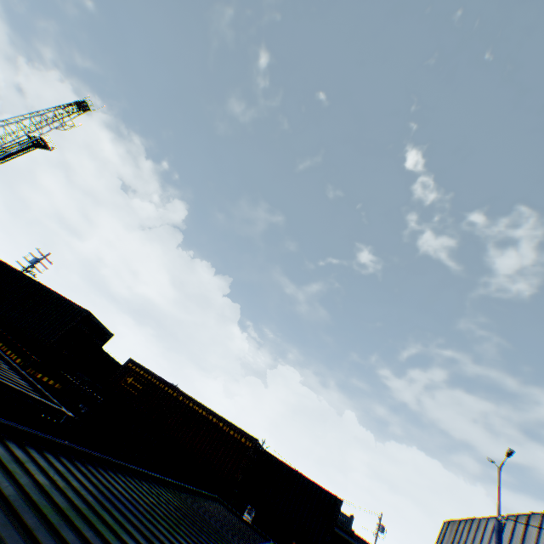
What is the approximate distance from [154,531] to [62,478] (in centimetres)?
137

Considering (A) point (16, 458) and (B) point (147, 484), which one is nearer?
(A) point (16, 458)

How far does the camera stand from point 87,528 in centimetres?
257

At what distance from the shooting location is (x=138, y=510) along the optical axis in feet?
12.9

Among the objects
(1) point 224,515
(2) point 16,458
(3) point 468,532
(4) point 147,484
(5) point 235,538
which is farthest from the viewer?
(3) point 468,532

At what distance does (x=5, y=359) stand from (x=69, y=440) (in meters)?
15.1

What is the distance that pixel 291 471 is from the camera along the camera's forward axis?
1773cm

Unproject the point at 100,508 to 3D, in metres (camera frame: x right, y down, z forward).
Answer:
(-1.96, 2.71, 3.12)

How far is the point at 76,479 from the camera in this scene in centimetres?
348

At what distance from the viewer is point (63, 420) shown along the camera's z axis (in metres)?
5.90

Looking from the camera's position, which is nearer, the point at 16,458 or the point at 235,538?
the point at 16,458

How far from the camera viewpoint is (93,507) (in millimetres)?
3047

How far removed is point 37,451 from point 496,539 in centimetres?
1574

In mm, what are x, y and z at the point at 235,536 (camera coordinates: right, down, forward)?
(-870, 6373, 6547)

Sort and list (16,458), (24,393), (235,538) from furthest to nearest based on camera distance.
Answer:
(235,538) > (24,393) > (16,458)

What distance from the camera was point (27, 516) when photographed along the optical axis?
2.15 metres

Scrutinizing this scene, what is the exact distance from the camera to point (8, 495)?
2227 millimetres

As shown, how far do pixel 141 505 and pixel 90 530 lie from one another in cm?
204

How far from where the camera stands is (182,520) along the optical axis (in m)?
4.82

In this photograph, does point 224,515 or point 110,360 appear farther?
point 110,360

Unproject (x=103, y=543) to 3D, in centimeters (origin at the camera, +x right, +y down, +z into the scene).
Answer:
(-158, 255, 255)

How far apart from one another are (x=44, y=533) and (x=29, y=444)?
1.86 m

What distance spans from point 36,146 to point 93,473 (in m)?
59.2
